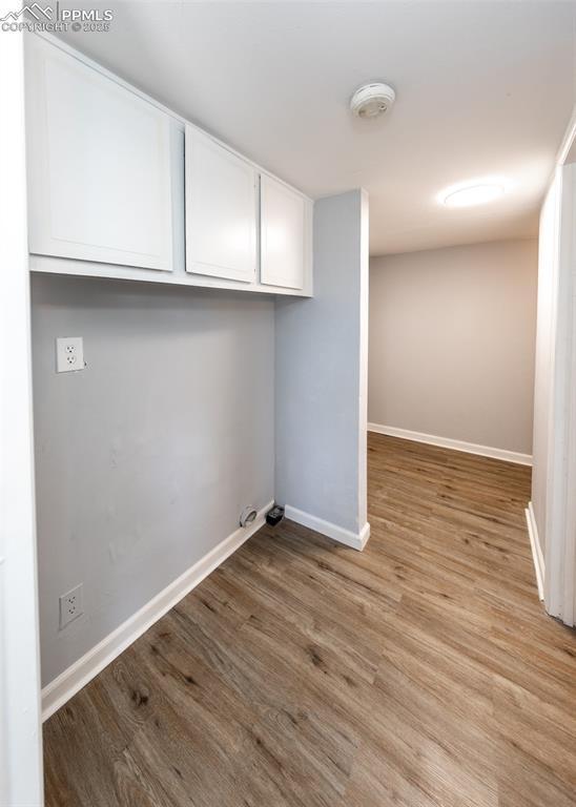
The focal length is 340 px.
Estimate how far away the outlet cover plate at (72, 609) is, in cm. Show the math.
Edges: (81, 584), (61, 630)
Actual size ≈ 20.3 cm
Size in the image = √((81 - 61)² + (630 - 584)²) = 50 px
Depth = focal length × actual size / size in the image = 340 × 20.3 / 50 = 138.0 cm
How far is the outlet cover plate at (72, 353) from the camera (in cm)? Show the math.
Edges: (70, 337), (70, 372)
Actual size ≈ 13.4 cm
Size in the image = 372 - 337 = 35 px
Depth = focal length × actual size / size in the image = 340 × 13.4 / 35 = 130.2 cm
